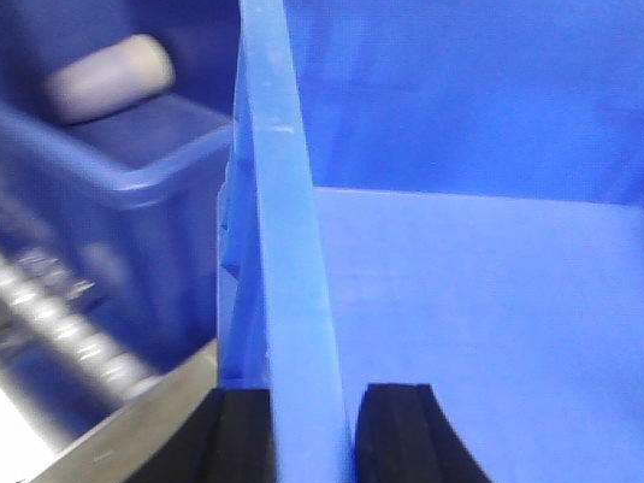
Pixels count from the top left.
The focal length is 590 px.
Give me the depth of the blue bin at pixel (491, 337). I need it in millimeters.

Roughly 322 millimeters

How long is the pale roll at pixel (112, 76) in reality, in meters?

Roughly 0.147 meters

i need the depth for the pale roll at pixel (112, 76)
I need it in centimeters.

Roughly 70.1 centimeters

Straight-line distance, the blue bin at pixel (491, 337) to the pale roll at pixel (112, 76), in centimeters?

Roughly 56.0 centimeters

